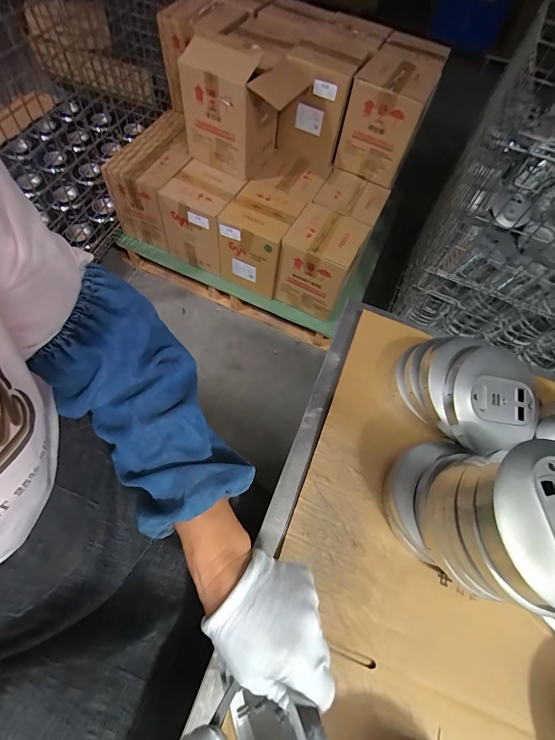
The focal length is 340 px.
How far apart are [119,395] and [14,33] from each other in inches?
77.87

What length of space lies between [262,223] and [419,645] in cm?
104.8

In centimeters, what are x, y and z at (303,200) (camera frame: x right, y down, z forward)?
(8.7, -56.4, 112.8)

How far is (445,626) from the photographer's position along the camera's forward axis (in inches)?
13.97

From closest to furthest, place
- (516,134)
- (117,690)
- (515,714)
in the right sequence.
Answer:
(515,714) < (117,690) < (516,134)

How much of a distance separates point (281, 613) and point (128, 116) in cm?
192.4

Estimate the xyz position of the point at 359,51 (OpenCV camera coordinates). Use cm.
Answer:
(24.9, -96.2, 102.5)

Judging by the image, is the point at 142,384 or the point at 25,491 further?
the point at 142,384

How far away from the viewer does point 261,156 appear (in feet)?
3.686

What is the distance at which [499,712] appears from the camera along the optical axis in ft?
1.062

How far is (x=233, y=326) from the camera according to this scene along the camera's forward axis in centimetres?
131.3

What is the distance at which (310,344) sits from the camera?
1307 millimetres

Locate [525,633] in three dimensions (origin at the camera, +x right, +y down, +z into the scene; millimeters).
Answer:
(261, 277, 355)

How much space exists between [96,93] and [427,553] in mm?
1989

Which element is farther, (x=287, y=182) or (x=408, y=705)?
(x=287, y=182)

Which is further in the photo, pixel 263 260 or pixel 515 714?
pixel 263 260

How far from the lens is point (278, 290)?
3.969 ft

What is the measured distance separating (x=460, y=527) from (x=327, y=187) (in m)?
1.139

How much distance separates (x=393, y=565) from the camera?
0.376m

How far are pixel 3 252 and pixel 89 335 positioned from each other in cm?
7.4

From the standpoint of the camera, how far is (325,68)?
97.7 cm

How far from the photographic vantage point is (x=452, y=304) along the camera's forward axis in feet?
3.470

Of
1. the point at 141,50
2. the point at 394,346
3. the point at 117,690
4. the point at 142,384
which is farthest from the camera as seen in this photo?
the point at 141,50
